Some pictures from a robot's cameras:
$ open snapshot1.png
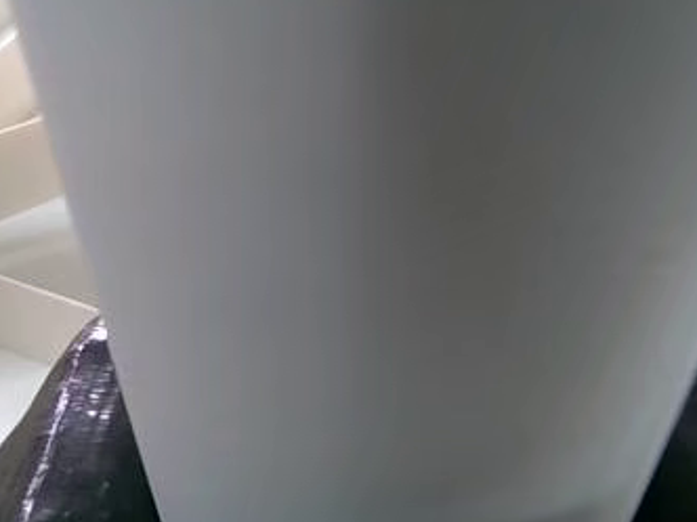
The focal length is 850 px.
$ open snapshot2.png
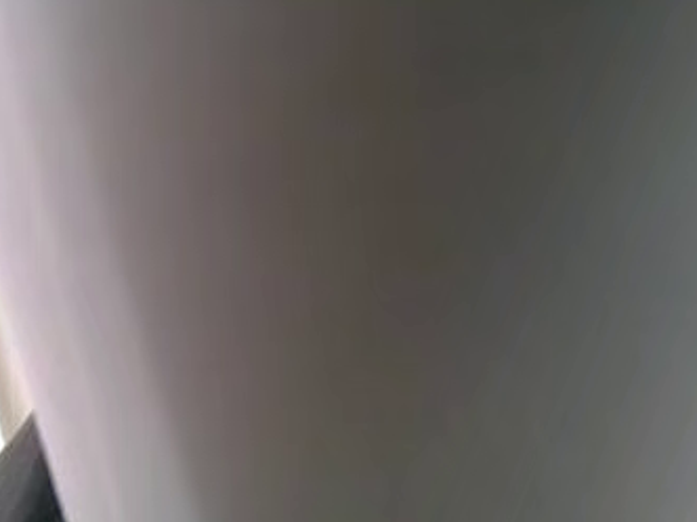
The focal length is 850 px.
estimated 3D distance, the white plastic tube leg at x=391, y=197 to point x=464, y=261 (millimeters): 6
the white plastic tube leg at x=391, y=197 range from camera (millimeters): 44
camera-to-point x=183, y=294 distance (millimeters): 47
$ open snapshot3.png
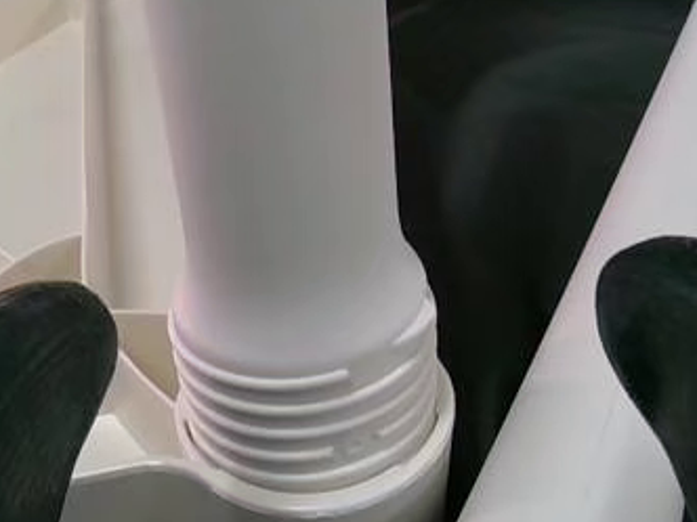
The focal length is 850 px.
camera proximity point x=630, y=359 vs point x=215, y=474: point x=630, y=359
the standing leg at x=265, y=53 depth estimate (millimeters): 110
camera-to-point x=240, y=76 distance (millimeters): 111
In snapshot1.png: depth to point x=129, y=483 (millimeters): 60
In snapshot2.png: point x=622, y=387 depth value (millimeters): 52
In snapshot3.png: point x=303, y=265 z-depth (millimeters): 127
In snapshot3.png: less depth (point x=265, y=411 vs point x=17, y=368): point x=17, y=368
